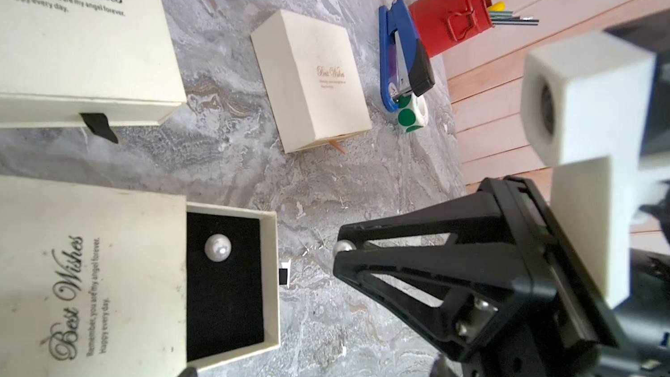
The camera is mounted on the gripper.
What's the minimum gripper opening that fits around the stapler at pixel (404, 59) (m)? 0.057 m.
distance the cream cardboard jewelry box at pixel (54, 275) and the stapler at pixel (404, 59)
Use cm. 40.4 cm.
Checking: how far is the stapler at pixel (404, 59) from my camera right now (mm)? 388 mm.
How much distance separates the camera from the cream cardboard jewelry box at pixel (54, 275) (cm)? 10.3 cm.
